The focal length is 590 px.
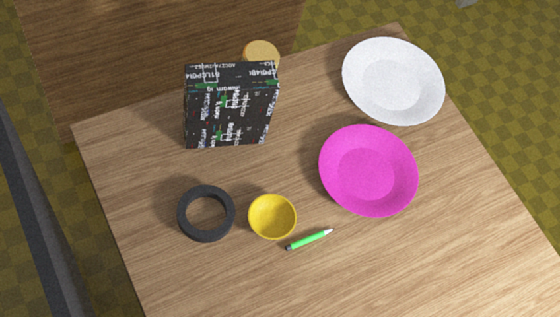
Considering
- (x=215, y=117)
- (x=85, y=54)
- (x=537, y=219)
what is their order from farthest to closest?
(x=537, y=219)
(x=85, y=54)
(x=215, y=117)

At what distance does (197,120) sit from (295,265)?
0.32 m

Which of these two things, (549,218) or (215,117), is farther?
(549,218)

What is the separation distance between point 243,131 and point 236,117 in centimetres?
5.5

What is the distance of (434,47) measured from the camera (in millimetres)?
2319

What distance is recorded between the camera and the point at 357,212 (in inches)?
44.62

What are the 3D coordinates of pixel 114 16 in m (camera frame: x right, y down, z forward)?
(-0.417, -0.359, 1.478)

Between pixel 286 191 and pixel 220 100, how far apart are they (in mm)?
243

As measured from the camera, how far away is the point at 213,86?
1.00 m

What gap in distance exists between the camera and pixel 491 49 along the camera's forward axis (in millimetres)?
2364

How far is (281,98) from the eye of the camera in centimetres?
125.3

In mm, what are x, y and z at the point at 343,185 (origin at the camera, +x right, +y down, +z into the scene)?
(126, 55, 1176)

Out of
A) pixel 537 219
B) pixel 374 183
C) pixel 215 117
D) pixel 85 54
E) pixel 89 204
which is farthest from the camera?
pixel 537 219

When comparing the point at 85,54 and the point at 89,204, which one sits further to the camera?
the point at 89,204

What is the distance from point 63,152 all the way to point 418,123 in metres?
1.16

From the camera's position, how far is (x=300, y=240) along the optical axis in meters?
1.10

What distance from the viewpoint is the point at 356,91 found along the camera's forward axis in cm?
127.8

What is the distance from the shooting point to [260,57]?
1.16 meters

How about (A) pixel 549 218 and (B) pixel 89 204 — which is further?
(A) pixel 549 218

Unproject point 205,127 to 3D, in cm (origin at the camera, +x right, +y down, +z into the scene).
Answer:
(-13.9, -5.7, 109.8)

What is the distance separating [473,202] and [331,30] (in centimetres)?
122.5

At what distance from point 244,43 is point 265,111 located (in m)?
0.83

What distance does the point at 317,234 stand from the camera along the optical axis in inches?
43.78
